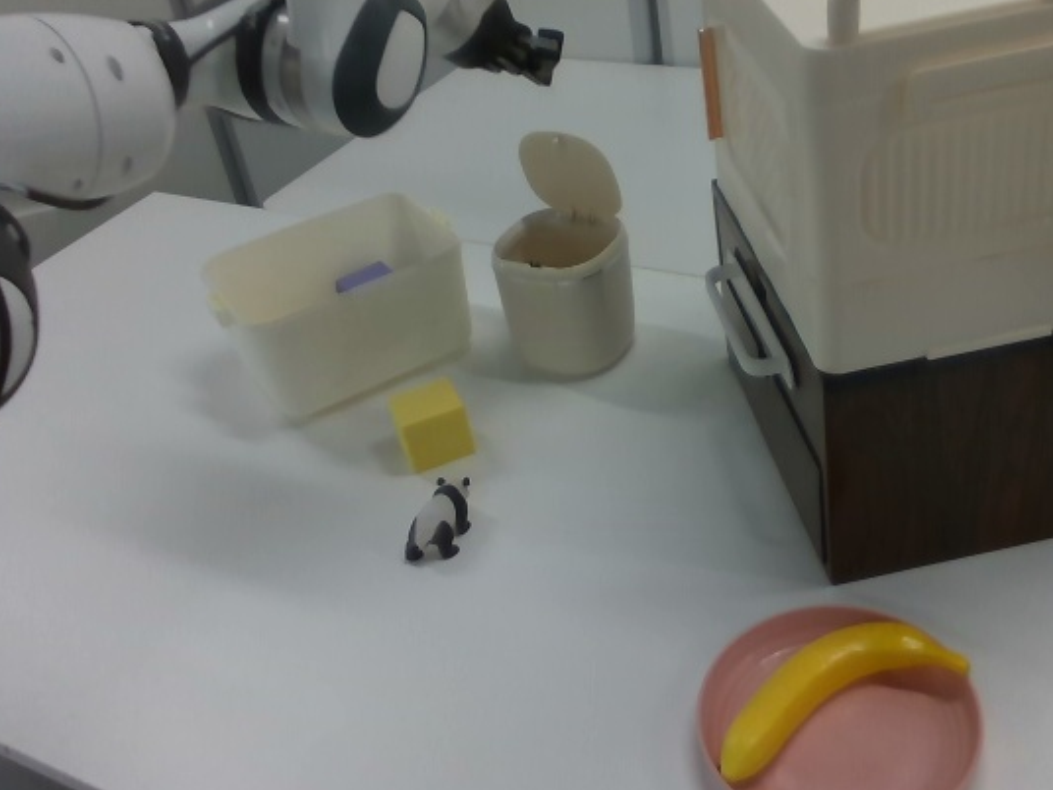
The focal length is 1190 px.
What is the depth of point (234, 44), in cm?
88.6
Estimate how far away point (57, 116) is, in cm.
64.0
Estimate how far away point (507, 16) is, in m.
1.018
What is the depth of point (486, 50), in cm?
101.2
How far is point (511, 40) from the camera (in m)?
1.032
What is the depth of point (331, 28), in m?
0.845
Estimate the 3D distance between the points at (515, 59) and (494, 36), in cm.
6.7
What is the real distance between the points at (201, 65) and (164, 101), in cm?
19.4
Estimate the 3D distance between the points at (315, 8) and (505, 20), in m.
0.213
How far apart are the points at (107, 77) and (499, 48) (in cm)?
41.9
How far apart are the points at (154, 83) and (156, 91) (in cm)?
0.5
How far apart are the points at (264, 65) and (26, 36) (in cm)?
24.1
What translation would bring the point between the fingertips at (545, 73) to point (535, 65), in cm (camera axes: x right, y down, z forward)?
-0.6, 0.3, -4.8
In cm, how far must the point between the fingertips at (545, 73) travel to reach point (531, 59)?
5.3
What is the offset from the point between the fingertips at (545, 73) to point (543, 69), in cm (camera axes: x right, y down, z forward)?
0.2, 0.9, -5.9
